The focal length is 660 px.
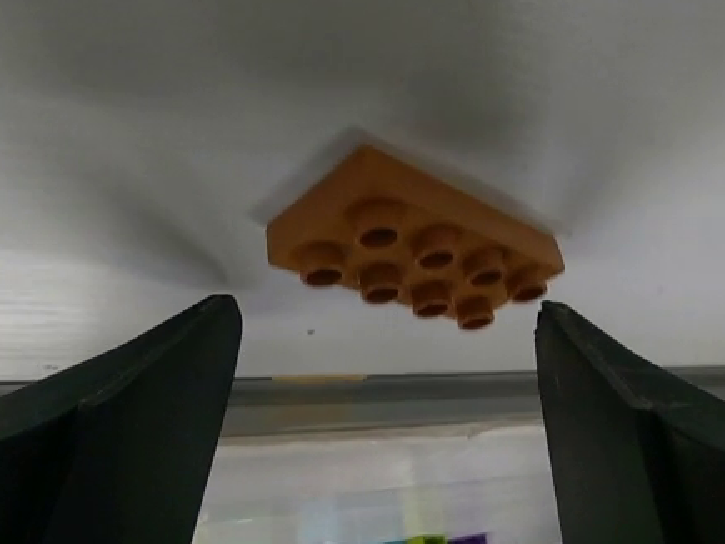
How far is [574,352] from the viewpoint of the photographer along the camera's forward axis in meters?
0.106

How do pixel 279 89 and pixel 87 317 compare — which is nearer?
pixel 279 89

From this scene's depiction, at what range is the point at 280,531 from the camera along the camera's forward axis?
1.412 feet

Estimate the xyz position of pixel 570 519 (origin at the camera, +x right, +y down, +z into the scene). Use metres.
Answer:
(0.035, 0.041, 0.109)

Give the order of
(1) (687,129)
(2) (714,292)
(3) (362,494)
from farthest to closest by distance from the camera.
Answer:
1. (3) (362,494)
2. (2) (714,292)
3. (1) (687,129)

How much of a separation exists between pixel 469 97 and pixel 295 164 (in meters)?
0.033

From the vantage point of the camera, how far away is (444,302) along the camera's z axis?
149mm

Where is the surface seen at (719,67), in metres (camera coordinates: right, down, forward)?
(0.064, -0.036, 0.111)

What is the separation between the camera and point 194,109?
104mm

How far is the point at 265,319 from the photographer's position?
17.3 cm

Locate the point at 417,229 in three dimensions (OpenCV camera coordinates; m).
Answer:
(0.011, -0.009, 0.130)

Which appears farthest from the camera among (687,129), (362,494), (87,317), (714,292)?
(362,494)

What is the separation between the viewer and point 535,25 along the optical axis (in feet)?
0.320

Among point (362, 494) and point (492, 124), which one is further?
point (362, 494)

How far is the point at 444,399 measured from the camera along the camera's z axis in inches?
9.89

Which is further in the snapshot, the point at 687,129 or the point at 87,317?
the point at 87,317

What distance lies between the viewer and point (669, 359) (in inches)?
10.10

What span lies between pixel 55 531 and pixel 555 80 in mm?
97

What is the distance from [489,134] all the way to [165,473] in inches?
3.18

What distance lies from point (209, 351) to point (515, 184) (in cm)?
7.0

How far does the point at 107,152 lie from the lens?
4.33 inches

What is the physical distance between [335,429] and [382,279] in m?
0.125

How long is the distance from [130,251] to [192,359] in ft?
0.096
